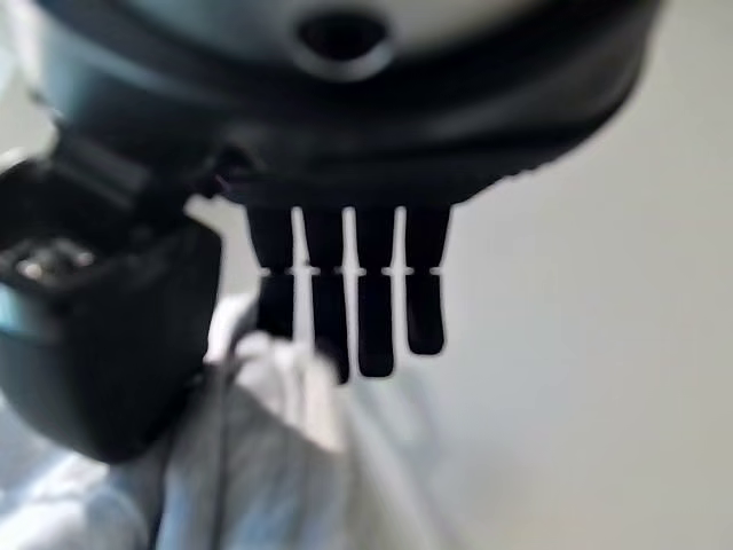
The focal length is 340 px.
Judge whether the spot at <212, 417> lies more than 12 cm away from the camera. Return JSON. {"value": false}
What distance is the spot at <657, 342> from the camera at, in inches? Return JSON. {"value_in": 15.3}
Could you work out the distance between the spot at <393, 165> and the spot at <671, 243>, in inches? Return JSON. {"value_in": 19.6}
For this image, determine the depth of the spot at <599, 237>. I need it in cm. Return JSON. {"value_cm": 44.5}
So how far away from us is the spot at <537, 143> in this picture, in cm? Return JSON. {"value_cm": 6.0}
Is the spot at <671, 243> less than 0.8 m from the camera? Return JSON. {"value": true}
